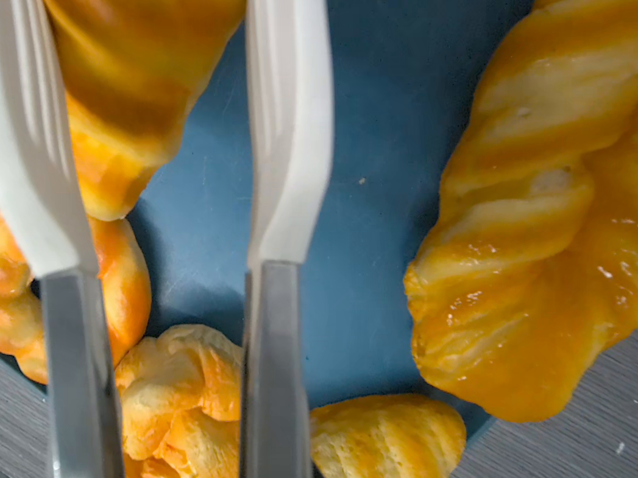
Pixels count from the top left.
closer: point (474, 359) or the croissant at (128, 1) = croissant at (128, 1)
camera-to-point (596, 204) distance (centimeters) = 19.4
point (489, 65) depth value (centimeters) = 19.2
